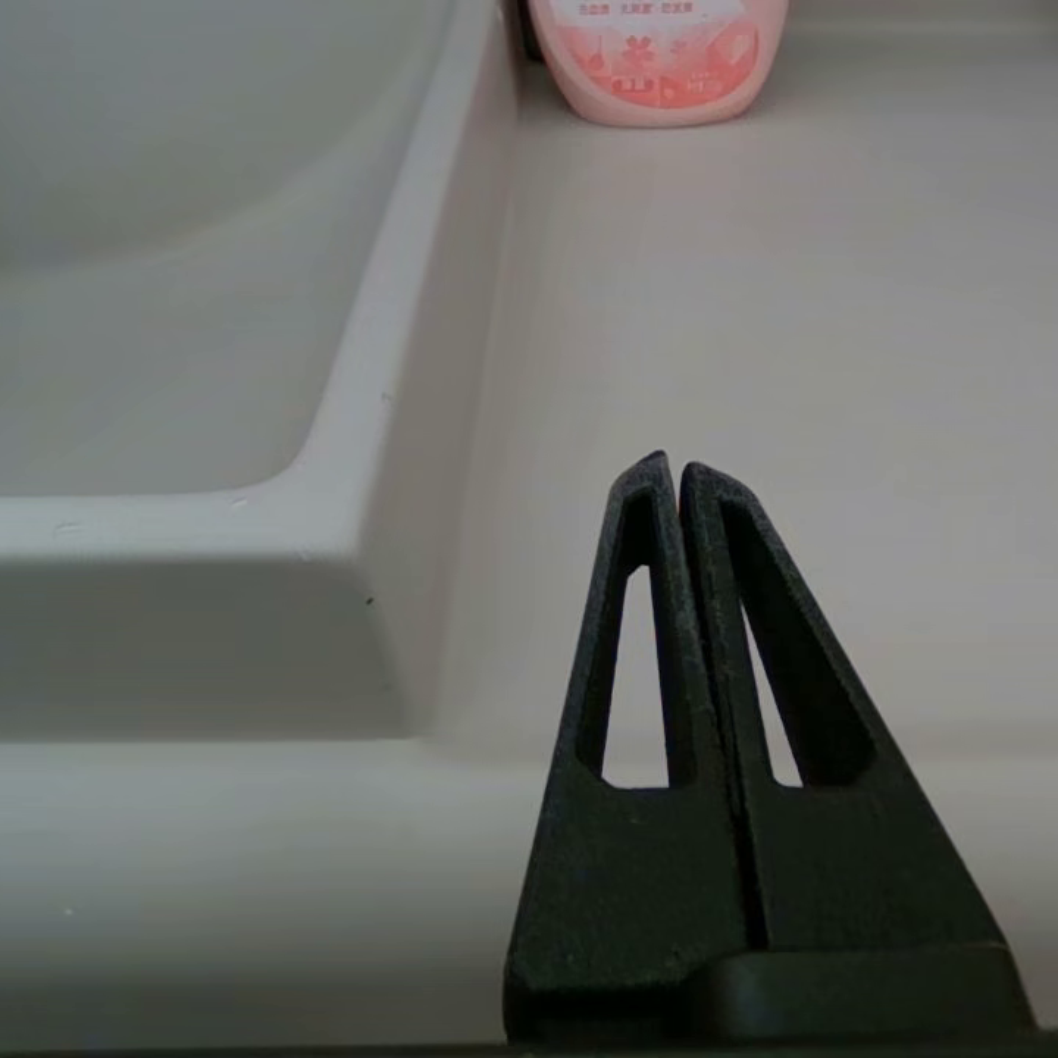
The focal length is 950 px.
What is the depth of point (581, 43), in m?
0.380
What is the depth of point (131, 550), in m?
0.162
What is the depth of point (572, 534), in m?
0.243
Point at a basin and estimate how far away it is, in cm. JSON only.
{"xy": [144, 203], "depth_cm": 41.6}
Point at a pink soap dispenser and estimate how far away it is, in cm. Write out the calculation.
Pixel: (653, 60)
Endpoints: (547, 63), (770, 63)
Size in pixels = 770 - 547 = 223 px
Physical size ~ 9.2 cm
Depth = focal length * physical size / size in pixels = 950 * 9.2 / 223 = 39.2 cm
